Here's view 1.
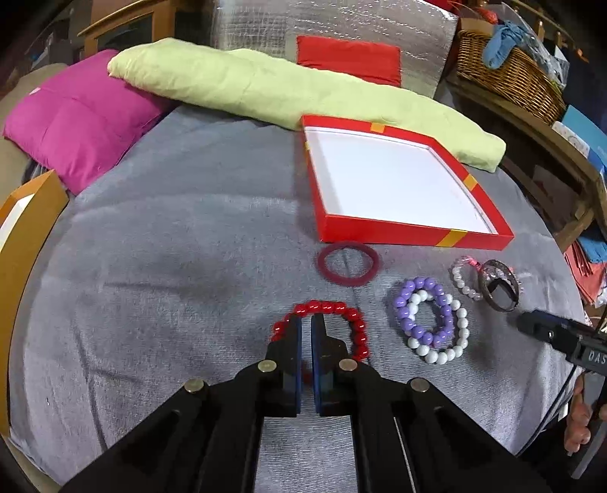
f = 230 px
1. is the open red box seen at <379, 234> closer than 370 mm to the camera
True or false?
True
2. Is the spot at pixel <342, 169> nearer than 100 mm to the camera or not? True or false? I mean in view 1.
False
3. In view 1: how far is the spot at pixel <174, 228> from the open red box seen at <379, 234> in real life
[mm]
183
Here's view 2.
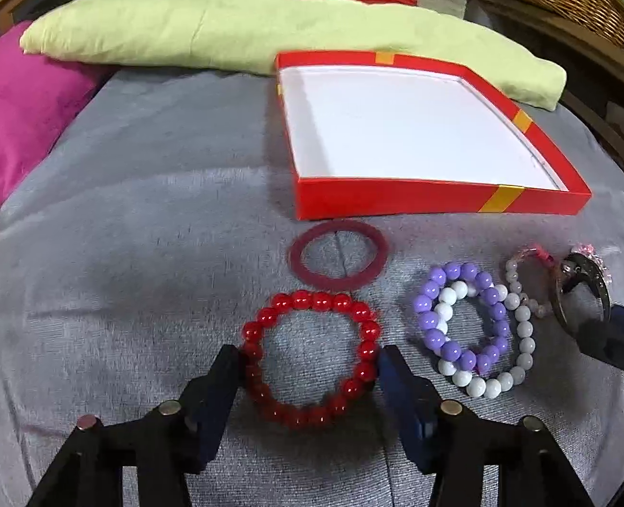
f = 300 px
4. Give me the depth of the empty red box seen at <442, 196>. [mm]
162
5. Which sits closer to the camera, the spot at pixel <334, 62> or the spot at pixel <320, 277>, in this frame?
spot at pixel <320, 277>
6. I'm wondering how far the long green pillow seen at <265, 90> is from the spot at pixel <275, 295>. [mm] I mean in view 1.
325
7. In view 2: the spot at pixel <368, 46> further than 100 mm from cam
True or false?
True
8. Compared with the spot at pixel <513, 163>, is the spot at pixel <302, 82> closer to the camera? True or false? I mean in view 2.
False
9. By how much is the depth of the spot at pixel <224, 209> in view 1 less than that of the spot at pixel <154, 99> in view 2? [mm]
75
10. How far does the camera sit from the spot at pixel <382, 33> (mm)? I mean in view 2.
312
